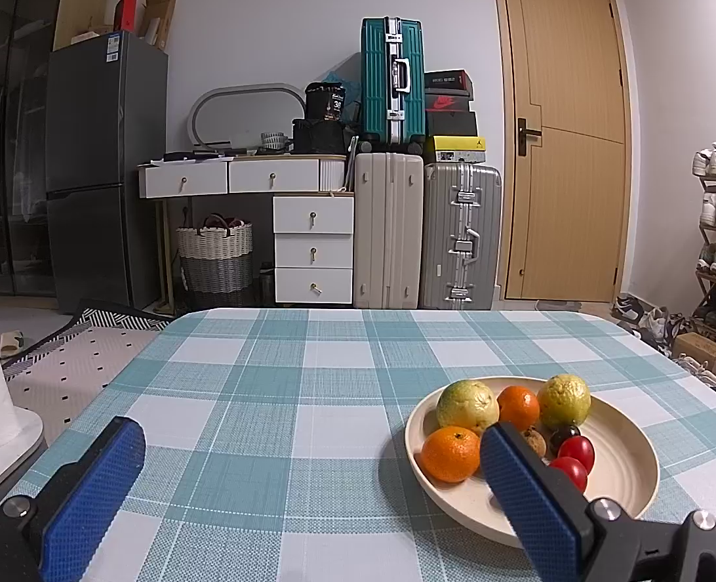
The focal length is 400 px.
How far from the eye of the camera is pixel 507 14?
2.071m

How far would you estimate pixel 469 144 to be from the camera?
6.212ft

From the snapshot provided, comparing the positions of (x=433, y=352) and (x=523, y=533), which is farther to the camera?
(x=433, y=352)

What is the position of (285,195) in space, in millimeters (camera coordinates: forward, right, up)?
(1848, -337, 456)

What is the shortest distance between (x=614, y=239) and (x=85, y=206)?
336.1 centimetres

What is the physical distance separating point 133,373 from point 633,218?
3.157 metres

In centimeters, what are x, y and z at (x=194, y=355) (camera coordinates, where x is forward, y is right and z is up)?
(44.4, -19.3, -7.7)

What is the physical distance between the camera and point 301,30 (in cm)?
203.1

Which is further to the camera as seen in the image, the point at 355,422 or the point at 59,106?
the point at 59,106

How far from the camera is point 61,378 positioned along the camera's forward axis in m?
1.212

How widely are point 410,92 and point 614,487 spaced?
79.95 inches

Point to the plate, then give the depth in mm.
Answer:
[618, 470], 252 mm

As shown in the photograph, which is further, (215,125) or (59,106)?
(215,125)

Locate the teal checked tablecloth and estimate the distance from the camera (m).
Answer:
(297, 411), 0.354 m

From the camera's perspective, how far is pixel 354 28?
2.041 meters

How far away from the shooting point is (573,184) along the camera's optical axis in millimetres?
2368

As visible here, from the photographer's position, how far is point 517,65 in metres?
2.159

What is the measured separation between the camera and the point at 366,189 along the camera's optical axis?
1.813m

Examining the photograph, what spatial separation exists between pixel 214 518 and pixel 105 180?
2.018 m
